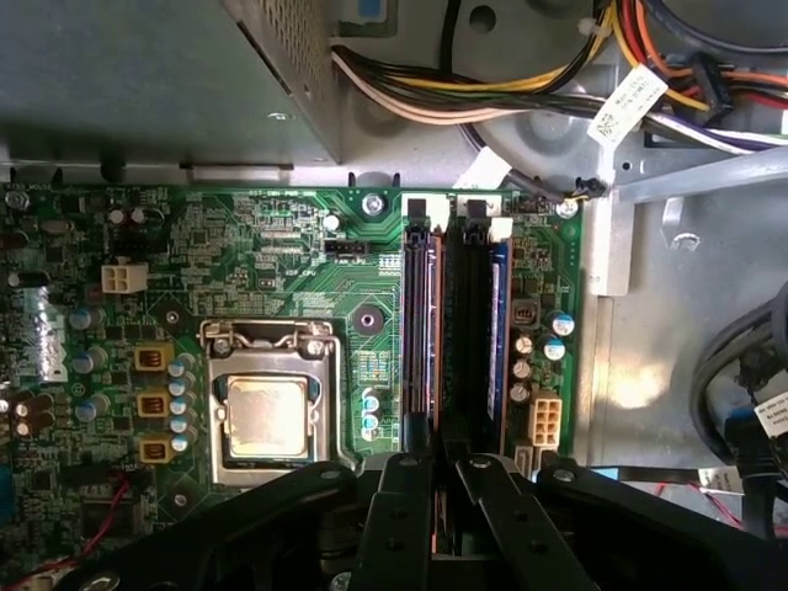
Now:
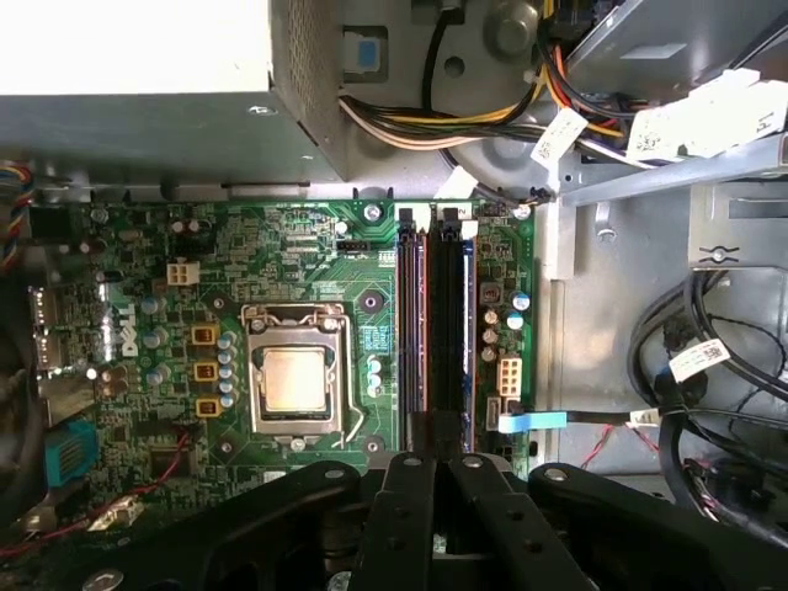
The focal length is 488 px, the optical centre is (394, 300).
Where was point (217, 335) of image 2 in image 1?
[168, 358]
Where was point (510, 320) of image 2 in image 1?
[548, 348]
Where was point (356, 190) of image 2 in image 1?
[352, 175]
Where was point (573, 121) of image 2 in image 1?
[647, 85]
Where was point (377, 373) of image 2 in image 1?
[374, 413]
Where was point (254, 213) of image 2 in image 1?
[219, 202]
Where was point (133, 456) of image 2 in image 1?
[60, 508]
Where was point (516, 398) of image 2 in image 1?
[553, 448]
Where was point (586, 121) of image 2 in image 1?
[665, 85]
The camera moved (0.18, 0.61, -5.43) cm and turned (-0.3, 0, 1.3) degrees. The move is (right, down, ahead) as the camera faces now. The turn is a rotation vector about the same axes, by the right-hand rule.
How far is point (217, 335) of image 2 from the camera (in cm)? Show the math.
Same point in image 1: (168, 358)
Lens distortion: small
Without the rotation = (168, 358) rotated by (0.3, 0, -1.3) degrees = (169, 361)
Shift in x = 169 - 217 = -48 px
Pixels from centre = 169 - 394 = -225 px
Depth = (focal length · move right - pixels from centre · move ahead) / shift = (488 · 0.18 - (-225) · (-5.43)) / (-48) = (87.84 - 1221.75) / (-48) = -1133.91 / (-48) = 23.6 cm
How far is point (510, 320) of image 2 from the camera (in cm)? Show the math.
Same point in image 1: (548, 348)
Lens distortion: small
Without the rotation = (548, 348) rotated by (0.3, 0, -1.3) degrees = (549, 342)
Shift in x = 549 - 510 = 39 px
Pixels from centre = 549 - 394 = 155 px
Depth = (focal length · move right - pixels from centre · move ahead) / shift = (488 · 0.18 - 155 · (-5.43)) / 39 = (87.84 - (-841.65)) / 39 = 929.49 / 39 = 23.8 cm
